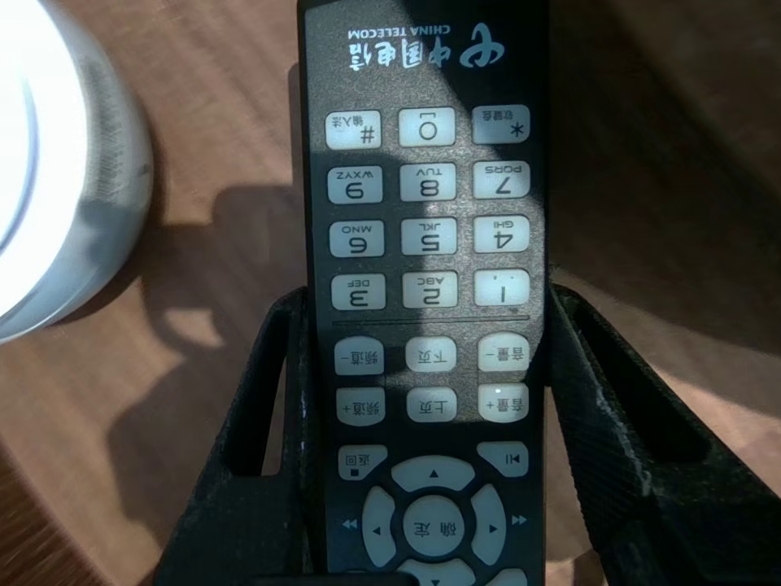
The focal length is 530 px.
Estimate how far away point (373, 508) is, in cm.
10.5
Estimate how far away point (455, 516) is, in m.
0.10
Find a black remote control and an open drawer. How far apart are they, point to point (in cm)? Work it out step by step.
Black remote control: at (428, 172), depth ≈ 9.9 cm
Open drawer: at (205, 391), depth ≈ 16.7 cm
Offset in the image plane ≈ 8.0 cm
Depth offset = 16.7 − 9.9 = 6.8 cm
Distance = √(offset in the image plane² + depth offset²) = √(8.0² + 6.8²) = 10.5 cm
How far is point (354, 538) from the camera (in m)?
0.11
